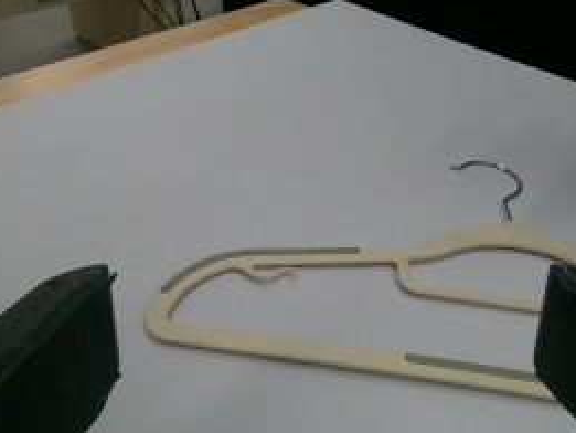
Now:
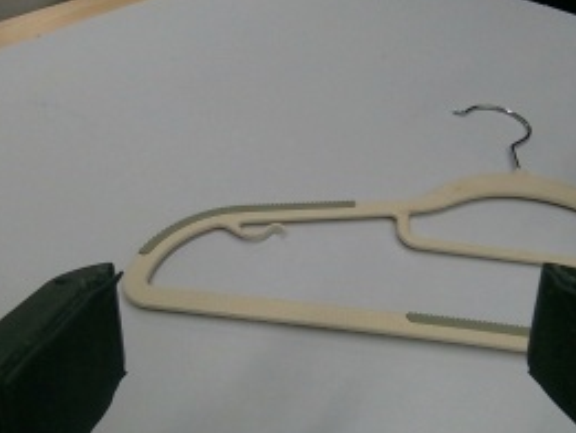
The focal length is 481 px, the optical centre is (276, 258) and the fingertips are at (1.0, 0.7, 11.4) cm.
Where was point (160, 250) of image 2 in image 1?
[179, 289]
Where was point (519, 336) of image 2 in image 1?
[512, 378]
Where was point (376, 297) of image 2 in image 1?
[377, 338]
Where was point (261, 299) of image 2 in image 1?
[272, 337]
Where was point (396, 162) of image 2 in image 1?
[397, 213]
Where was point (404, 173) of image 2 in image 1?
[404, 223]
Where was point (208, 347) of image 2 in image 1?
[223, 380]
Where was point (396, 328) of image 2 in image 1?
[395, 367]
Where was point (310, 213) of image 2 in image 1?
[317, 258]
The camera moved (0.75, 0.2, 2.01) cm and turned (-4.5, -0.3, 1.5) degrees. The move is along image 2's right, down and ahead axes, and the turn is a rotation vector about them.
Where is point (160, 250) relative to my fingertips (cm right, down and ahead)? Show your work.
In image 1: (179, 289)
Lens distortion: small
Corrected for the turn = (179, 289) rotated by (4.5, 0.3, -1.5) degrees = (182, 254)
Shift in x = 182 - 160 = 22 px
Pixels from centre = 182 - 276 = -94 px
Depth = (focal length * move right - pixels from centre * move ahead) / shift = (481 * 0.75 - (-94) * 2.01) / 22 = (360.75 - (-188.94)) / 22 = 549.69 / 22 = 25.0 cm
Right of the camera = (x - centre x) * depth / focal length = (160 - 276) * 25.0 / 481 = -6.0 cm
Down from the camera = (y - centre y) * depth / focal length = (250 - 258) * 25.0 / 481 = -0.4 cm
Offset = (right, down, depth) - fingertips = (-6.0, -0.4, 25.0) - (1.0, 0.7, 11.4) = (-7.0, -1.1, 13.6) cm
Between the fingers? no
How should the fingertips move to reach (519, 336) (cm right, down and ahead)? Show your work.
In image 1: (512, 378)
Lens distortion: small
Corrected for the turn = (512, 378) rotated by (4.5, 0.3, -1.5) degrees = (514, 333)
Shift in x = 514 - 519 = -5 px, too small to triangulate
Depth by eye: about 21.7 cm
Right of the camera: about 11.1 cm
Down from the camera: about 3.6 cm
Offset = (right, down, depth) - fingertips = (11.1, 3.6, 21.7) - (1.0, 0.7, 11.4) = (10.1, 2.9, 10.3) cm
Between the fingers? no
